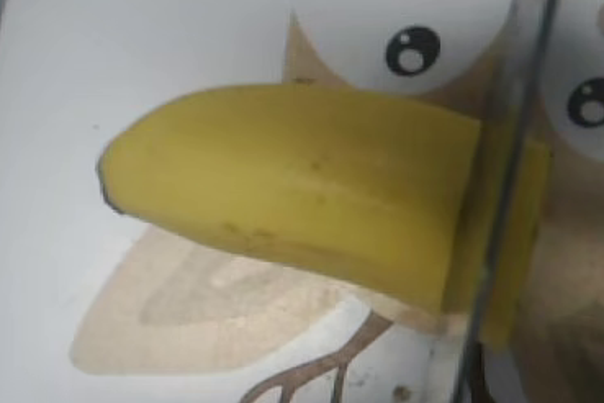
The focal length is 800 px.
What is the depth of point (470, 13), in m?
0.160
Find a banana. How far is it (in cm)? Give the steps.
Location: (292, 194)
Edge pixels: (276, 261), (329, 88)
Apparent span = sqrt((329 - 276)^2 + (261 - 88)^2) = 181 px
Real span ≈ 3.1 cm
Distance from the camera = focal length * real span / apparent span = 800 * 3.1 / 181 = 13.7 cm
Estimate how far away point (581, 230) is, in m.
0.163
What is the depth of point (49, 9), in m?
0.162
